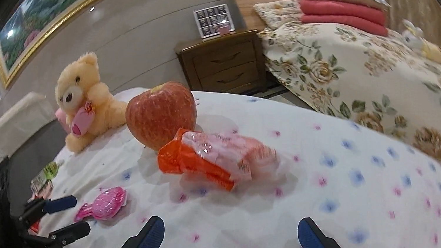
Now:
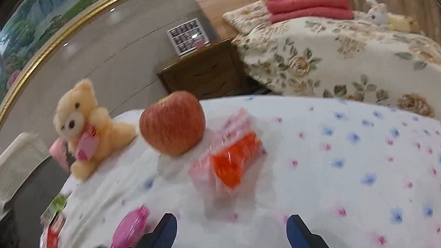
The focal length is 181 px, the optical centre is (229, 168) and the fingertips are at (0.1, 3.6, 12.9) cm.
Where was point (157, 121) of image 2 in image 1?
[140, 114]
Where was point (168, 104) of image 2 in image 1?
[154, 97]
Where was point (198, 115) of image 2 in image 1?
[187, 113]
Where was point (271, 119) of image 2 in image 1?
[268, 131]
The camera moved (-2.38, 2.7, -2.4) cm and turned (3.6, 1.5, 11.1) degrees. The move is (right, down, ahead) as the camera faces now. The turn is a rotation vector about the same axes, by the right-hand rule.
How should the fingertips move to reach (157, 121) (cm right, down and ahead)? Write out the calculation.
Same point in image 1: (140, 114)
Lens distortion: too large to triangulate
Depth ≈ 19.3 cm
Right of the camera ≈ -8.3 cm
Down from the camera ≈ -5.4 cm
From the fingertips = (right, down, depth) − fingertips = (-8.3, -5.4, 19.3) − (0.1, 3.6, 12.9) = (-8.4, -9.0, 6.4) cm
Between the fingers? no
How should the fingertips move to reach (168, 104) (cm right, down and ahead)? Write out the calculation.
Same point in image 1: (154, 97)
Lens distortion: too large to triangulate
Depth ≈ 19.6 cm
Right of the camera ≈ -7.2 cm
Down from the camera ≈ -7.6 cm
From the fingertips = (right, down, depth) − fingertips = (-7.2, -7.6, 19.6) − (0.1, 3.6, 12.9) = (-7.3, -11.2, 6.7) cm
Between the fingers? no
